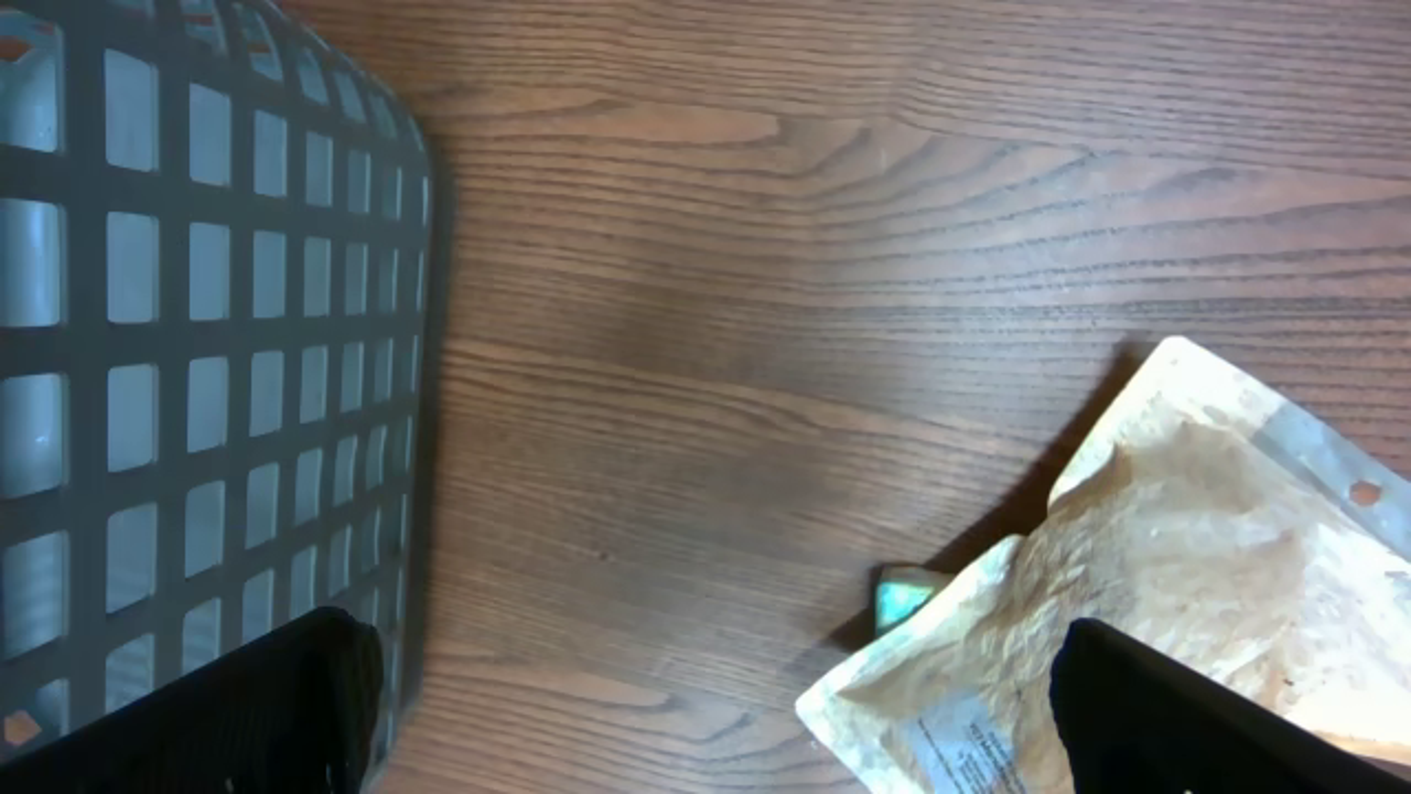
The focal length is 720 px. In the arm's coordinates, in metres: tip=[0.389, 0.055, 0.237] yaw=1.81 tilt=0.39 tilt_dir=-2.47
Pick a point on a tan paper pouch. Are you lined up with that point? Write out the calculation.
Tan paper pouch: at (1193, 576)
Where the gripper would land: (795, 421)
Gap right in the picture ≈ 0.135 m
Gap up in the picture ≈ -0.036 m
Picture right, in the arm's axes = (cos(yaw), sin(yaw)) = (cos(1.81), sin(1.81)) = (-0.237, 0.972)
Picture up, in the arm's axes = (-sin(yaw), cos(yaw)) = (-0.972, -0.237)
Move = gap right · picture right + gap up · picture up = 0.135 · (-0.237, 0.972) + (-0.036) · (-0.972, -0.237) = (0.003, 0.140) m
Goal = tip + move = (0.389, 0.055) + (0.003, 0.140) = (0.392, 0.195) m
Distance to move = √(0.003² + 0.140²) = 0.140 m
Lined up (within 0.02 m)? 0.140 ≥ 0.02, so no
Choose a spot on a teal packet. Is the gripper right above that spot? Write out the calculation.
Teal packet: at (905, 596)
Where the gripper would land: (795, 421)
Gap right in the picture ≈ 0.051 m
Gap up in the picture ≈ -0.071 m
Picture right, in the arm's axes = (cos(yaw), sin(yaw)) = (cos(1.81), sin(1.81)) = (-0.237, 0.972)
Picture up, in the arm's axes = (-sin(yaw), cos(yaw)) = (-0.972, -0.237)
Move = gap right · picture right + gap up · picture up = 0.051 · (-0.237, 0.972) + (-0.071) · (-0.972, -0.237) = (0.057, 0.066) m
Goal = tip + move = (0.389, 0.055) + (0.057, 0.066) = (0.446, 0.121) m
Distance to move = √(0.057² + 0.066²) = 0.087 m
Lined up (within 0.02 m)? 0.087 ≥ 0.02, so no
